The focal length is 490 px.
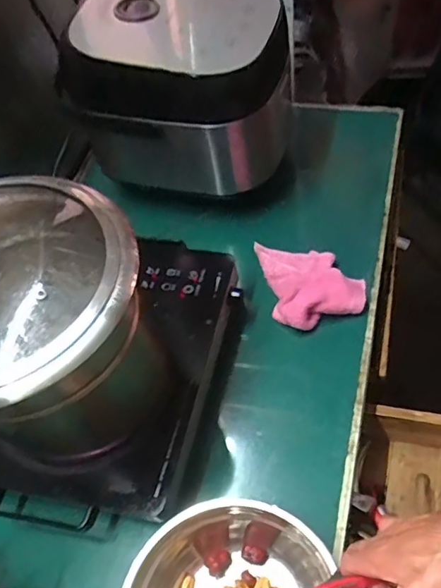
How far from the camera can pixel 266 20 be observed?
77.6cm

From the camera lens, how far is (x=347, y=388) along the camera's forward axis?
675mm

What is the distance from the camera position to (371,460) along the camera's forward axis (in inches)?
29.76

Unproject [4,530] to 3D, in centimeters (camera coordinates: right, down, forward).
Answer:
(-28.2, 31.2, 62.5)

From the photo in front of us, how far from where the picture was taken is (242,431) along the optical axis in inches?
25.57

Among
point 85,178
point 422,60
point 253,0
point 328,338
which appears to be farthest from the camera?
point 422,60

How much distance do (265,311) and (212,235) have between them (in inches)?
10.23

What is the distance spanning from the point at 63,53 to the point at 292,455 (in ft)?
2.16

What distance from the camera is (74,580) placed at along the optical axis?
1.920 feet

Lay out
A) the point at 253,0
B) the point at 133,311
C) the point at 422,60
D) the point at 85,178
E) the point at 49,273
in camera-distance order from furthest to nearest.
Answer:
the point at 422,60 > the point at 85,178 > the point at 253,0 > the point at 49,273 > the point at 133,311

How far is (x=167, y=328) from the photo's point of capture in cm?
69.3

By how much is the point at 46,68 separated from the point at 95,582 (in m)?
0.82

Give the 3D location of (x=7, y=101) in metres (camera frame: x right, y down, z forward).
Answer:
(-0.361, -0.316, 0.973)

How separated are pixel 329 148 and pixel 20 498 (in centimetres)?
94.9

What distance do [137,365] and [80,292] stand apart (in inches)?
4.22

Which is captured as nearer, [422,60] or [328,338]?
[328,338]

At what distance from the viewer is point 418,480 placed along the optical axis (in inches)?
27.65

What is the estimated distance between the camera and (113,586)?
0.56 meters

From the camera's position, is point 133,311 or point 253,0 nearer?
point 133,311

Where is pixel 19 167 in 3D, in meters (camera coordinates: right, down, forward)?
(-0.369, -0.221, 1.028)

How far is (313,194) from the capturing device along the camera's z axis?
1208 mm

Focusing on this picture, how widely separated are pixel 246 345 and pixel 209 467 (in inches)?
7.96

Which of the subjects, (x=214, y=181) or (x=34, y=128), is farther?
(x=34, y=128)
